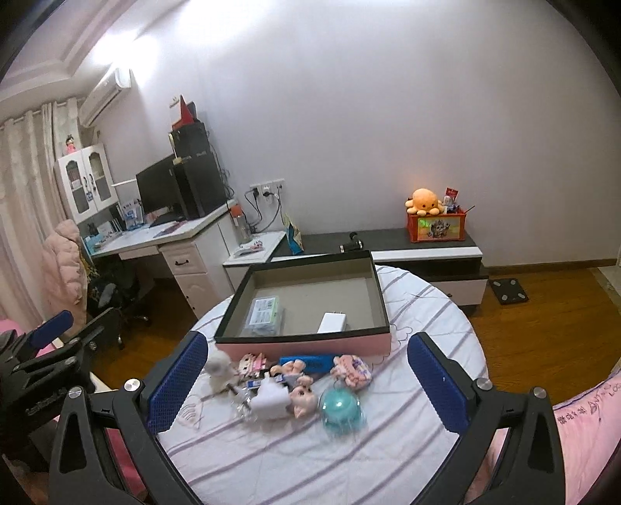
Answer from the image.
> How far does the camera sit from the open box @ (382, 307)? Use a full sentence.
By my estimate, the open box @ (382, 307) is 14.2 in from the camera.
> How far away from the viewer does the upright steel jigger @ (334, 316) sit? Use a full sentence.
I can't answer that: there isn't an upright steel jigger in the photo.
> Which one's nearer, point (332, 105) or point (299, 223)? Use a full sentence.
Checking point (332, 105) against point (299, 223), the one with less depth is point (332, 105).
> please estimate depth for point (168, 222)
Tell me briefly.
In camera coordinates, point (168, 222) has a depth of 58.5 in.
